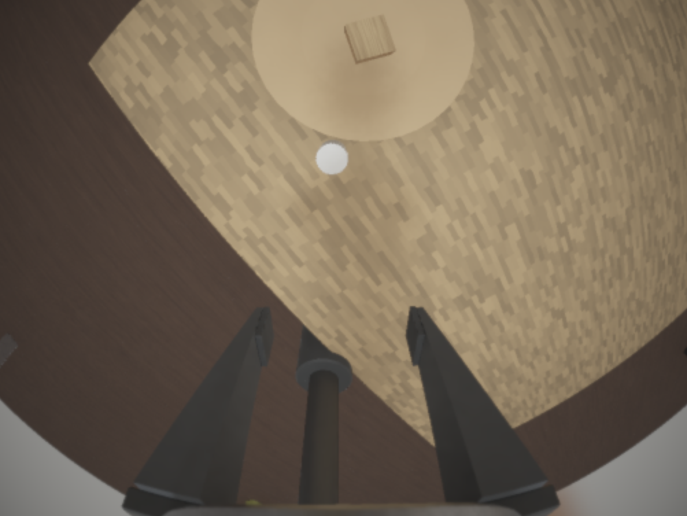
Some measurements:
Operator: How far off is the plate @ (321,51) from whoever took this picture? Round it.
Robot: Roughly 29 cm.
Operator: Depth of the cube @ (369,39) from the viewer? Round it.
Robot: Roughly 26 cm.
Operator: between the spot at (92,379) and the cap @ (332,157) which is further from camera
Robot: The spot at (92,379).
